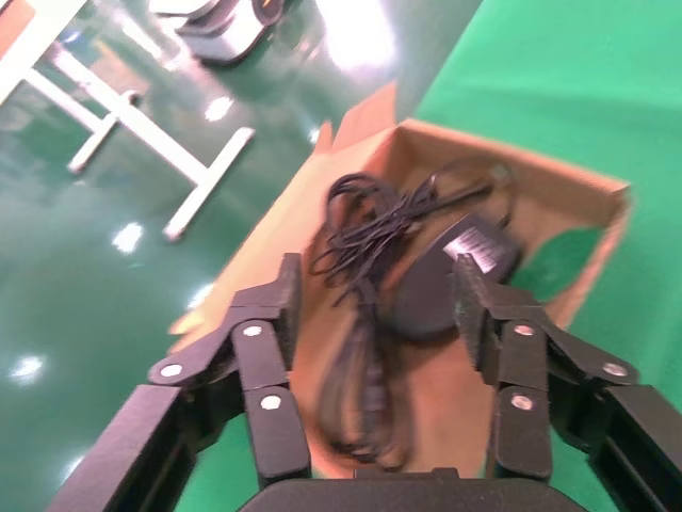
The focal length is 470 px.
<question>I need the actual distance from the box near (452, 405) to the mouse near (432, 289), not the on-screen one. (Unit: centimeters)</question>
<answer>8.4cm.</answer>
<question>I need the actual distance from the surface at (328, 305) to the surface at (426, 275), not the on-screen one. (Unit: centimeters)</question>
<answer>9.4cm.</answer>
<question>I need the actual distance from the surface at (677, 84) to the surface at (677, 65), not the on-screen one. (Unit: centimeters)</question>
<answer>1.9cm.</answer>
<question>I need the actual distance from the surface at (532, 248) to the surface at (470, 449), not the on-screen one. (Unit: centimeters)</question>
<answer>15.0cm.</answer>
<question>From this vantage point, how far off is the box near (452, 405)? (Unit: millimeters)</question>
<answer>325mm.</answer>
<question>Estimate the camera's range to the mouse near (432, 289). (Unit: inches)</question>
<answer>13.5in.</answer>
